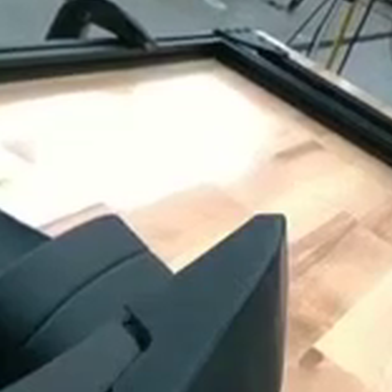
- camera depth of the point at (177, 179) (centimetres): 55.6
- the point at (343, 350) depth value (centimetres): 45.7
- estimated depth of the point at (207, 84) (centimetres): 73.1
